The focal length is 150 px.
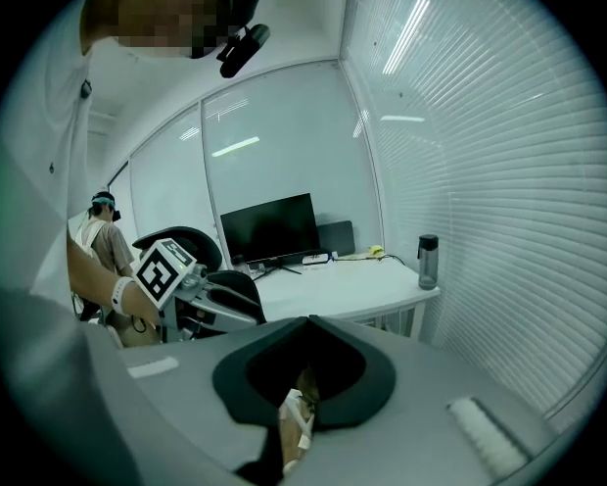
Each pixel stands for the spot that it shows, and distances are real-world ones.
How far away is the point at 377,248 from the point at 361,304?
0.505m

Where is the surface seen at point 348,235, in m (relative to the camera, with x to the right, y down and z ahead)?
(0.303, -0.050, 0.985)

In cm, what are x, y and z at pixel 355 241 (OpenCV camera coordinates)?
(37.9, -1.1, 104.1)

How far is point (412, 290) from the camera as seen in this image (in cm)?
48.0

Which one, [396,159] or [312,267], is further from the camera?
[312,267]

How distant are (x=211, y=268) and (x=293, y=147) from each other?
0.962 meters

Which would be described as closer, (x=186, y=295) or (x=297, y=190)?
(x=186, y=295)

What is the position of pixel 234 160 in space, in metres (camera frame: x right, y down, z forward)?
(-0.533, -0.639, 1.007)

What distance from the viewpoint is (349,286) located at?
63.2 cm

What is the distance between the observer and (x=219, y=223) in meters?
1.120

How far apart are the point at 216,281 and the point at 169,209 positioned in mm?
1388

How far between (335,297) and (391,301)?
214 millimetres

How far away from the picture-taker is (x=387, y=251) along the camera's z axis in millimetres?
1010

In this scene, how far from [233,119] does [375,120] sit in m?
1.064

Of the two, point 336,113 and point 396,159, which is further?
point 336,113

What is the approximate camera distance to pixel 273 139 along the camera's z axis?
3.121 ft

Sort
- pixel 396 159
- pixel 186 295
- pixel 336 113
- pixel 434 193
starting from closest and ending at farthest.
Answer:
pixel 186 295
pixel 434 193
pixel 396 159
pixel 336 113

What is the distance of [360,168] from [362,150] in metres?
0.134

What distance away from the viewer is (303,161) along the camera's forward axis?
38.12 inches

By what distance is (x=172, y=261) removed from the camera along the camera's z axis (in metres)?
0.159

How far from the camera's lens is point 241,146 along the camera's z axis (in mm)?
980

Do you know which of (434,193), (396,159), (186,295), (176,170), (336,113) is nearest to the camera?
(186,295)

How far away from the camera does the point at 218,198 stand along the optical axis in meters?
1.080
